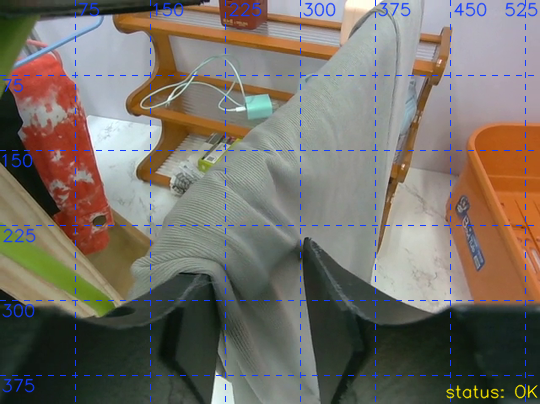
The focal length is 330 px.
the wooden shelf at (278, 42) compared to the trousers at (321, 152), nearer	trousers
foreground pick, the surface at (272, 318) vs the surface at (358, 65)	surface at (272, 318)
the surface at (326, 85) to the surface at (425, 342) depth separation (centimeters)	12.6
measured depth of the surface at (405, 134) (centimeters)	48.8
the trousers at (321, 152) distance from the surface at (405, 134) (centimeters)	38.7
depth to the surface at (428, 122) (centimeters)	61.6
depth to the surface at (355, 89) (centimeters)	17.3
